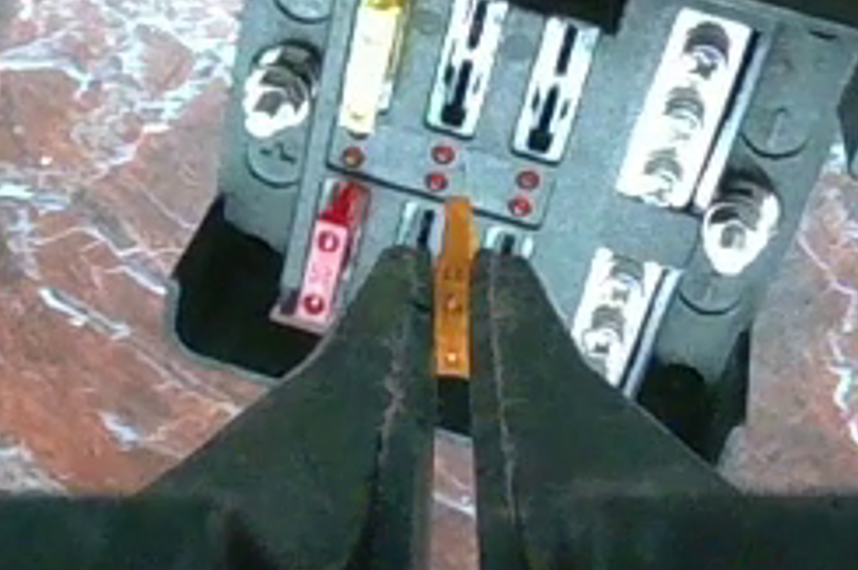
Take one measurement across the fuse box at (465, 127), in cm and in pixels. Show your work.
Real size ≈ 8.6 cm
Edge pixels: (236, 61), (795, 224)
Size in the image = √((795 - 236)² + (224 - 61)²) = 582 px
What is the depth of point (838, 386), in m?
0.231
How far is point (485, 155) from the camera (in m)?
0.192
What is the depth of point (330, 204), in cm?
20.2
